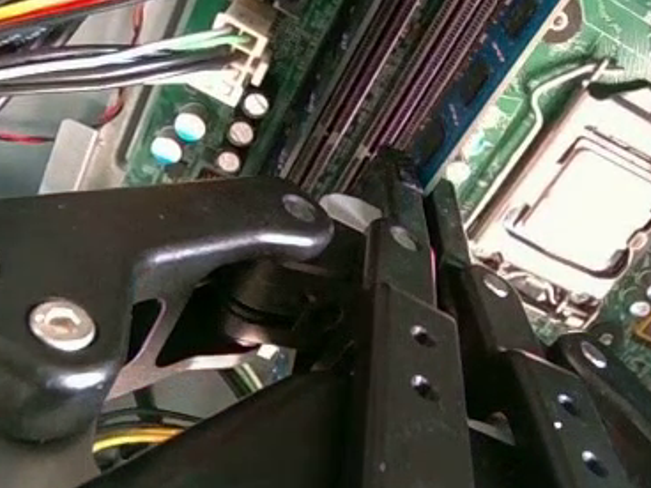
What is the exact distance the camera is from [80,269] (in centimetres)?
8.3

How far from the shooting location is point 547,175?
7.36 inches

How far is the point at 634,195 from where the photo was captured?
188 millimetres

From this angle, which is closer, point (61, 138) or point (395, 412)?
point (395, 412)

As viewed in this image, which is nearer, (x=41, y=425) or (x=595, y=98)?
(x=41, y=425)

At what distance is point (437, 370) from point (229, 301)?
1.49 inches

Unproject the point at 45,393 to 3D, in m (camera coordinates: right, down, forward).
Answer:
(-0.027, 0.015, 0.070)

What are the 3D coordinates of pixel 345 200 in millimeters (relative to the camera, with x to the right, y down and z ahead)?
(4, -9, 140)

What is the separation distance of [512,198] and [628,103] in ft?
0.127

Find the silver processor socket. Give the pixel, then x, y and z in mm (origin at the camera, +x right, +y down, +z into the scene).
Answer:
(586, 202), at (72, -11, 189)

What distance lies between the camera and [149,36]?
18.2 cm

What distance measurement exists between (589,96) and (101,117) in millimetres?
132

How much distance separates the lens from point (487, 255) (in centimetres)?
20.3

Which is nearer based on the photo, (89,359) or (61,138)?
(89,359)

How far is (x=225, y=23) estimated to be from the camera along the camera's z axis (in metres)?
0.150

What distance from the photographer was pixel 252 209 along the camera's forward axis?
4.39 inches

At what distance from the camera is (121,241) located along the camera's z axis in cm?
9.1

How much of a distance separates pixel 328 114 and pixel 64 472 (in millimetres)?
122
